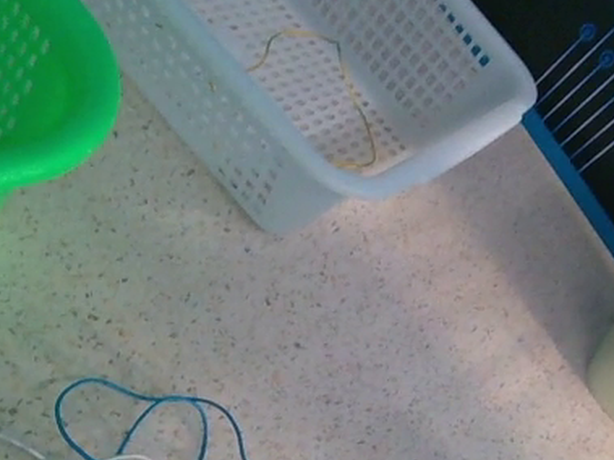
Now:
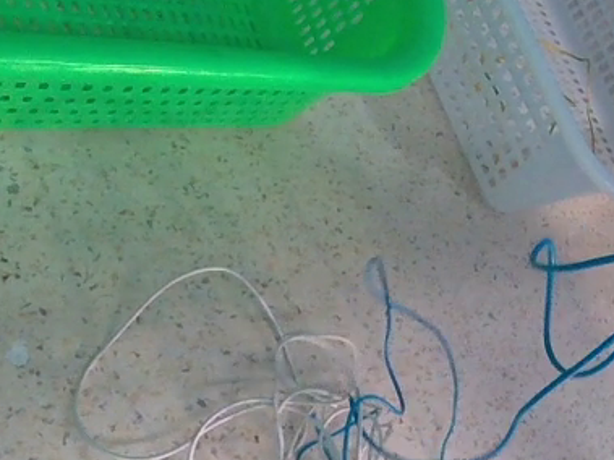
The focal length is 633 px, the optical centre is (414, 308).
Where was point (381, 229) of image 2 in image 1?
[145, 298]
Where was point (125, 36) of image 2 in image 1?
out of view
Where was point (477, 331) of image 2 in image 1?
[285, 367]
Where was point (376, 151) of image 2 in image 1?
[118, 215]
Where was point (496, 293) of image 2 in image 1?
[298, 320]
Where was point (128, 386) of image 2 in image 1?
out of view
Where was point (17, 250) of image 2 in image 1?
out of view
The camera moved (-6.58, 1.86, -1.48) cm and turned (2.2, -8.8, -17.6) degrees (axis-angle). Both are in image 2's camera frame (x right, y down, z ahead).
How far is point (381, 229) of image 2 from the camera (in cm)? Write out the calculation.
Same point in image 1: (145, 298)
Lens distortion: small
Without the rotation = (145, 298) rotated by (-2.2, 8.8, 17.6) degrees = (264, 260)
Disparity in x = 264 − 381 = -117 px
Pixels from centre = 264 − 414 = -150 px
Depth = (focal length × move right − pixels from centre × move ahead) ÷ disparity = (633 × (-6.58) − (-150) × (-1.48)) ÷ (-117) = (-4165.14 − 222) ÷ (-117) = -4387.14 ÷ (-117) = 37.5 cm
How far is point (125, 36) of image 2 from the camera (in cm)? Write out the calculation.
Same point in image 1: out of view, so can't triangulate
Depth ≈ 30.8 cm
